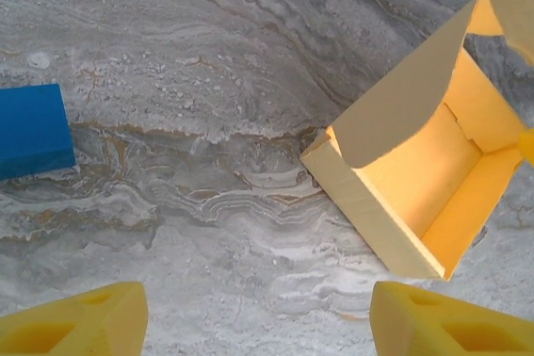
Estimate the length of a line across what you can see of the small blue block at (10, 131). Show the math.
Physical size ≈ 4.1 cm
Endpoints: (3, 88), (19, 176)
Apparent size = √((19 - 3)² + (176 - 88)²) = 89 px
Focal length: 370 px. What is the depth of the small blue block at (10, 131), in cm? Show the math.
Distance from the camera = focal length · physical size / apparent size = 370 · 4.1 / 89 = 17.0 cm
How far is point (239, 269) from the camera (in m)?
0.208
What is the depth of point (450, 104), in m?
0.297
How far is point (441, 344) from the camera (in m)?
0.061
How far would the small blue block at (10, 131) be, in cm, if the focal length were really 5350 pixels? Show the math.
Distance from the camera = focal length · physical size / apparent size = 5350 · 4.1 / 89 = 246.5 cm
